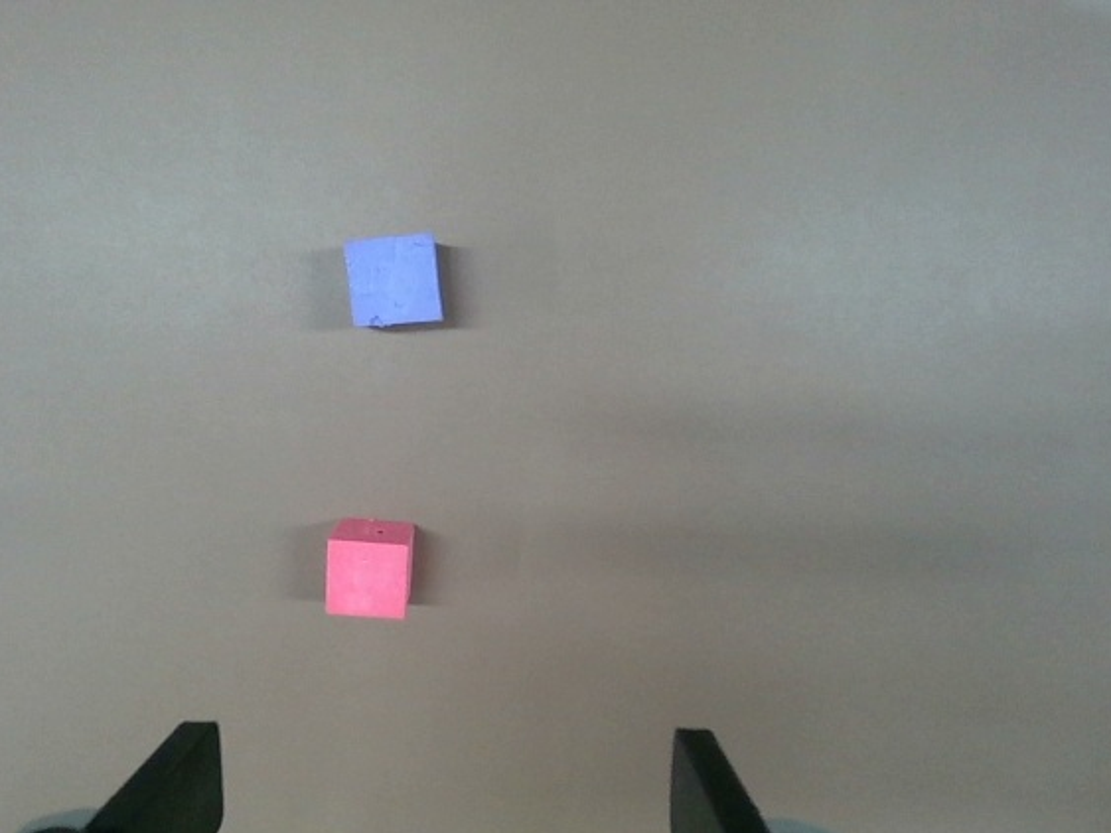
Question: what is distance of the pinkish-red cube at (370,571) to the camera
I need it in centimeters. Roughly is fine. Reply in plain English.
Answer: The distance from the camera to the pinkish-red cube at (370,571) is 57 cm.

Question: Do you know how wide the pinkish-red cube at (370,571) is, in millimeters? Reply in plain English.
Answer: A grasp on the pinkish-red cube at (370,571) requires a jaw opening of about 64 mm.

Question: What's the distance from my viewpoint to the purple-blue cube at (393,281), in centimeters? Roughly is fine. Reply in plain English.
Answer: The distance from the camera to the purple-blue cube at (393,281) is 53 cm.

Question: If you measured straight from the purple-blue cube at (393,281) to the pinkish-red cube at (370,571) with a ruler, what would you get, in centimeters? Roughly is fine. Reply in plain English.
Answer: The distance separating the purple-blue cube at (393,281) and the pinkish-red cube at (370,571) is roughly 21 cm.

